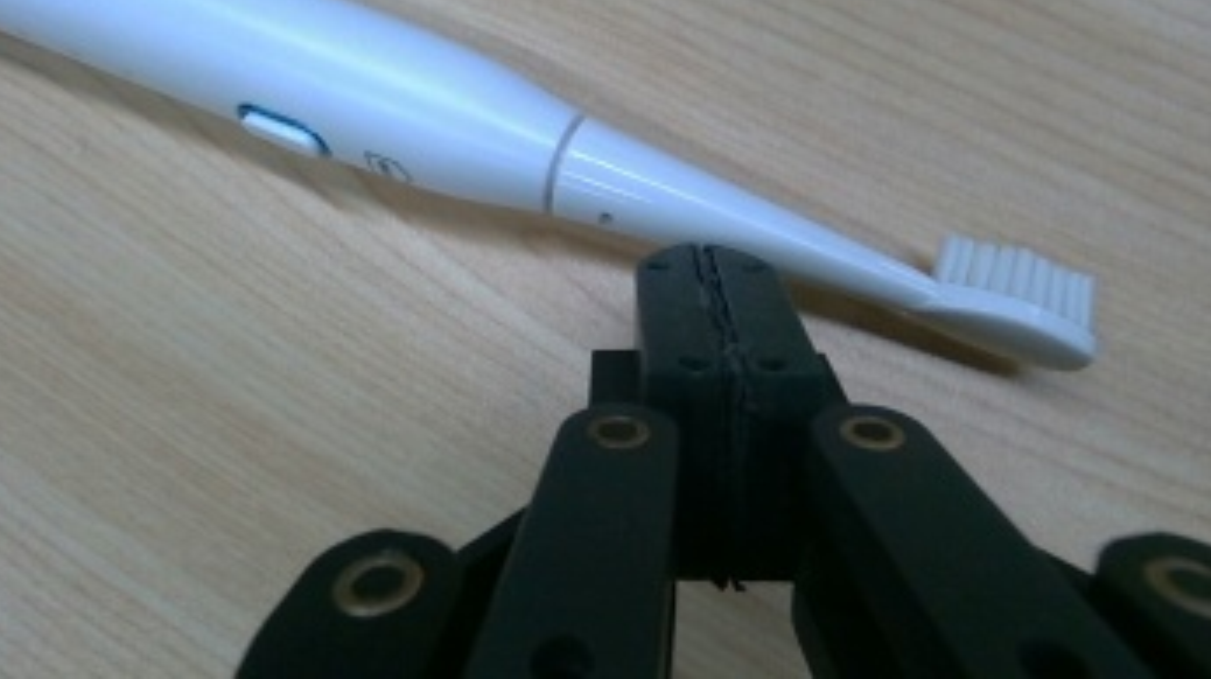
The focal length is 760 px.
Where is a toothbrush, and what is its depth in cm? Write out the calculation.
Location: (344, 85)
Edges: (459, 193), (504, 72)
Size in the image = sqrt((504 - 459)^2 + (193 - 72)^2) = 129 px
True size: about 2.0 cm
Depth = focal length * true size / size in the image = 760 * 2.0 / 129 = 11.8 cm
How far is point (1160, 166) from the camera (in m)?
0.128
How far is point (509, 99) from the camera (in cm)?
11.7
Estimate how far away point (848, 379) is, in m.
0.121
